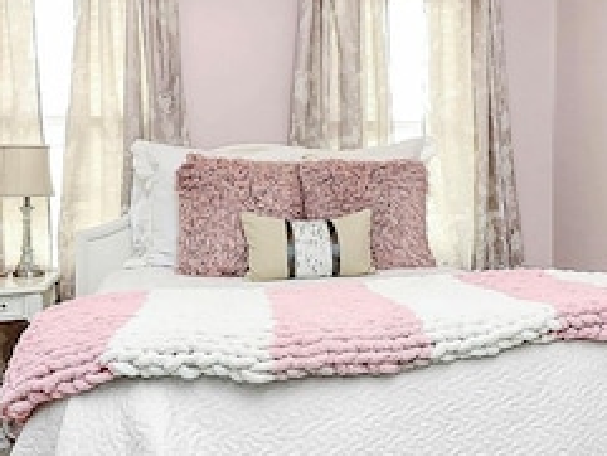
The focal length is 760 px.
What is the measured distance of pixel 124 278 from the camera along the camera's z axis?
266cm

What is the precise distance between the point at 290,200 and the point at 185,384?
151 cm

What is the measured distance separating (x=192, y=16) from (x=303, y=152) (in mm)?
906

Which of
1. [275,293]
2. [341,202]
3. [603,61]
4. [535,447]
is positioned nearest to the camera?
[535,447]

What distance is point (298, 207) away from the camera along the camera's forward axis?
292cm

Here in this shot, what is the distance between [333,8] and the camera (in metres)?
3.68

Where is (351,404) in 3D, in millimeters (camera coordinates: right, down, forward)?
(97, 351, 1538)

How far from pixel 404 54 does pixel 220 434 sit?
2830 millimetres

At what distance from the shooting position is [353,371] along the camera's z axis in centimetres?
153

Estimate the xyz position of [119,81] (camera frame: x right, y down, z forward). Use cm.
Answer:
(-84, -68, 353)

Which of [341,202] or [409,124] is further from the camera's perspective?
[409,124]

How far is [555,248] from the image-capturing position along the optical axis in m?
4.01

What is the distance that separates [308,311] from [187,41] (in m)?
2.23

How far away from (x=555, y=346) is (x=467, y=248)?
219 centimetres

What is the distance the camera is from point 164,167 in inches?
120

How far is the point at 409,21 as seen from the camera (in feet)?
12.8

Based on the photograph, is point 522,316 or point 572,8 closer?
point 522,316

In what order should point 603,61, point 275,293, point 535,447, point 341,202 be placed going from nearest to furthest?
point 535,447 < point 275,293 < point 341,202 < point 603,61

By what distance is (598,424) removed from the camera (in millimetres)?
1657

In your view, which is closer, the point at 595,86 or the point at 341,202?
the point at 341,202

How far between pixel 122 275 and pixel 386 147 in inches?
49.4

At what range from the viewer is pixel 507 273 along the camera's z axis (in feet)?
7.48

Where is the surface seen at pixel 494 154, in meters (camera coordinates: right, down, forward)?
(0.97, -0.37, 3.84)
